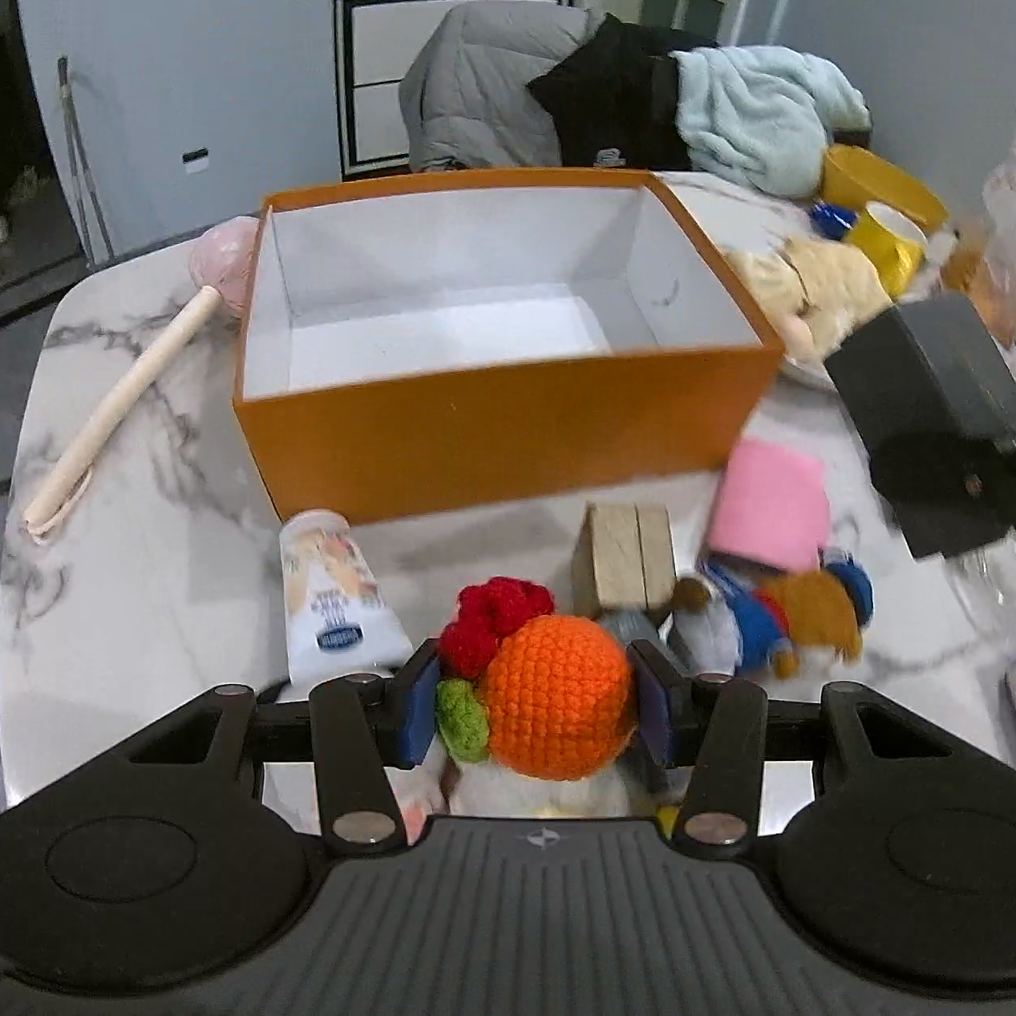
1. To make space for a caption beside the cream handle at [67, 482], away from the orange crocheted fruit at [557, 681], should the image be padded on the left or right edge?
Left.
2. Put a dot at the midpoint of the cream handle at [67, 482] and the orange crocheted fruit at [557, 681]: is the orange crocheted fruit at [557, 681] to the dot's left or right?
Right.
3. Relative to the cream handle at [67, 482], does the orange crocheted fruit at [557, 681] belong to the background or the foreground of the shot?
The foreground.
